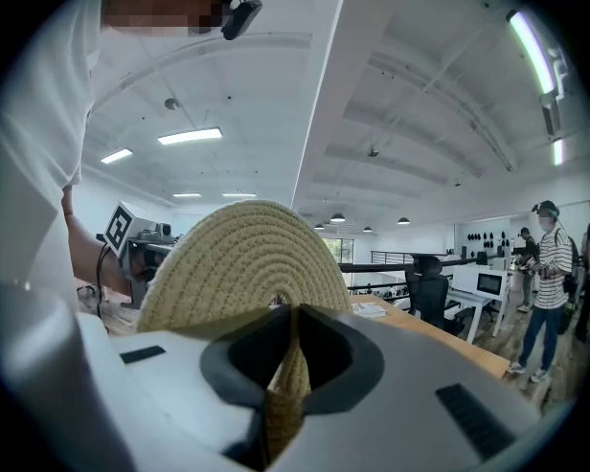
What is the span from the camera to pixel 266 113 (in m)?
2.258

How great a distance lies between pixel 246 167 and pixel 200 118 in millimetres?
2216

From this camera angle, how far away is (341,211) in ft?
21.317

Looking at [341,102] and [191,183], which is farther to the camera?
[191,183]

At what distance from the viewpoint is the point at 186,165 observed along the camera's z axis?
12.516 feet

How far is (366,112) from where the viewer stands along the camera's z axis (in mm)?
1980

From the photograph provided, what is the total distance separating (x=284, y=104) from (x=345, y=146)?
1793 millimetres

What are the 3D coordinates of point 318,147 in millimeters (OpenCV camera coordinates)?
(226, -849, 1258)

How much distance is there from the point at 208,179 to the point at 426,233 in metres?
9.280

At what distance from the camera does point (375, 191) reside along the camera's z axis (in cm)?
514.2

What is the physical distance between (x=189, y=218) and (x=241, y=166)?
335.8cm

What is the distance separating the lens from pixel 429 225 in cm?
479.2

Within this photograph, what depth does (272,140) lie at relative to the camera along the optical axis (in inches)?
120.97

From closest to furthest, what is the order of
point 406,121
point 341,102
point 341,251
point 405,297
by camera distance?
point 341,102 < point 405,297 < point 406,121 < point 341,251

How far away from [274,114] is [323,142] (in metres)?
1.979

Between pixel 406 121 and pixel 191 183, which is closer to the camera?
pixel 406 121

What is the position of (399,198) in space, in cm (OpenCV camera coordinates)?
(467.5, -166.3, 552.7)

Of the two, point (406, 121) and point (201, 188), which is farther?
point (201, 188)

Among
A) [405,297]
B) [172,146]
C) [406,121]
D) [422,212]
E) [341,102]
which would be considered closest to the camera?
[341,102]

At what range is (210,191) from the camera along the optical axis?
5512 millimetres

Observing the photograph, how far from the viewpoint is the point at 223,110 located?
2055 millimetres

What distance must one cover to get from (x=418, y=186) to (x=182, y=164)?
8394 millimetres

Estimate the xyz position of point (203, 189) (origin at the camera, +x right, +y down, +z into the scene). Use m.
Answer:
(-3.933, -2.016, 5.468)
